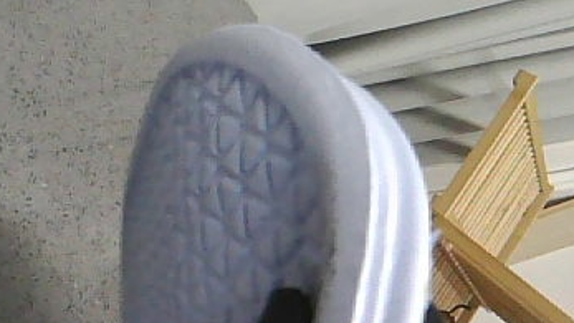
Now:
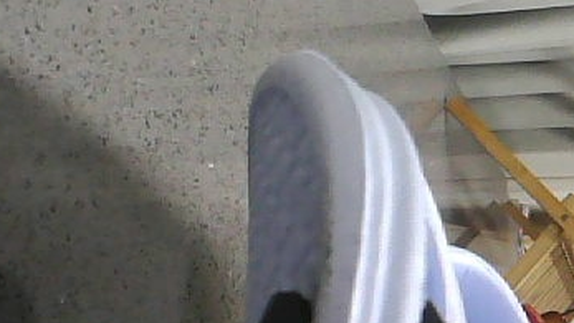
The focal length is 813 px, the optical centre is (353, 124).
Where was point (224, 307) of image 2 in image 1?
[72, 316]
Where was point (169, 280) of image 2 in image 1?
[6, 290]
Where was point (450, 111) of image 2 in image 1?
hidden
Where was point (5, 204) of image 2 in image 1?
out of view
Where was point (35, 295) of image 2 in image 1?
out of view
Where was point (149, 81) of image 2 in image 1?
out of view
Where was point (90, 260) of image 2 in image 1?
out of view
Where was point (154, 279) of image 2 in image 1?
out of view
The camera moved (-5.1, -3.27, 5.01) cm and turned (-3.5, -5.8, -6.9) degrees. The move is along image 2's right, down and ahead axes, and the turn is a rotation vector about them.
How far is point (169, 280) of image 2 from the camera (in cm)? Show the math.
In image 1: (6, 290)
Lens distortion: small
Without the rotation = (6, 290) rotated by (3.5, 5.8, 6.9) degrees = (89, 198)
Shift in y = 198 - 280 = -82 px
Pixels from centre = 198 - 124 = 74 px
Depth = (focal length · move down - pixels from centre · move ahead) / shift = (813 · (-3.27) - 74 · 5.01) / (-82) = (-2658.51 - 370.74) / (-82) = -3029.25 / (-82) = 36.9 cm
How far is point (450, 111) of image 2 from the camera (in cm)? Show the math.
In image 1: hidden, so can't triangulate
Estimated depth ≈ 97.5 cm
